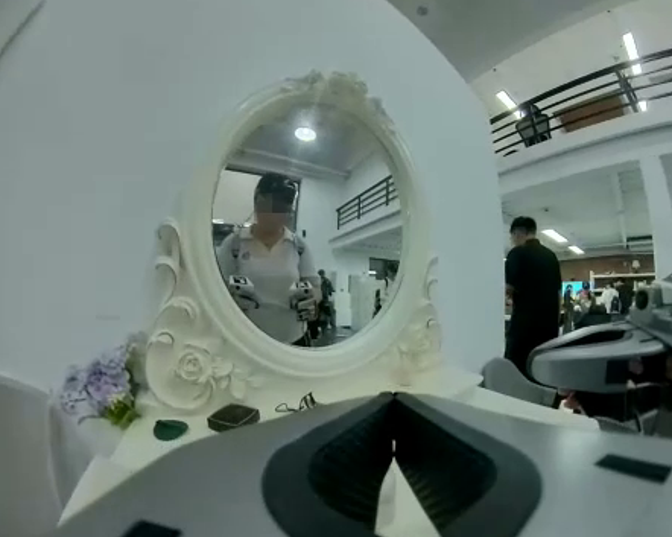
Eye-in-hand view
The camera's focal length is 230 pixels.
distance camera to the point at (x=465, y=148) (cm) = 74.3
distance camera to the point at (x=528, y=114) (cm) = 214.6
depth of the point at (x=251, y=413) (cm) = 34.2
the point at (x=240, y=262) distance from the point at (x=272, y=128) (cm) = 28.7
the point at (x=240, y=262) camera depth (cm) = 42.2
